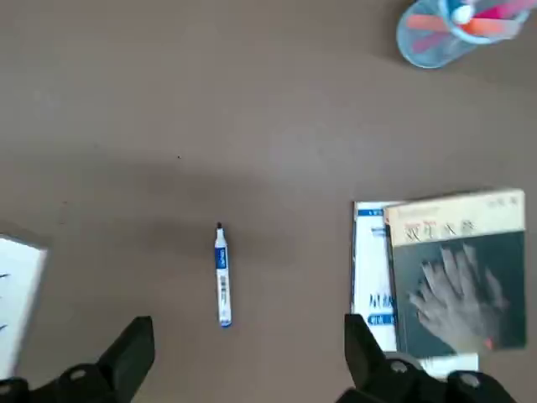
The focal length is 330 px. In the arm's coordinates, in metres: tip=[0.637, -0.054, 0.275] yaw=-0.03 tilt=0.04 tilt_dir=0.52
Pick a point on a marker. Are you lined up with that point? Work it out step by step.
Marker: pixel (221, 245)
Going straight down, the gripper lands at: (256, 225)
Error right in the image ≈ -0.045 m
Error up in the image ≈ -0.022 m
Image right, in the arm's axes = (cos(yaw), sin(yaw)) = (cos(-0.03), sin(-0.03)) = (1.000, -0.030)
Image up, in the arm's axes = (-sin(yaw), cos(yaw)) = (0.030, 1.000)
Move = error right × image right + error up × image up = -0.045 × (1.000, -0.030) + (-0.022) × (0.030, 1.000) = (-0.046, -0.021) m
New position = tip + move = (0.637, -0.054) + (-0.046, -0.021) = (0.591, -0.075) m
Length of the move = √((-0.046)² + (-0.021)²) = 0.051 m
Lined up (within 0.02 m)? 0.051 ≥ 0.02, so no
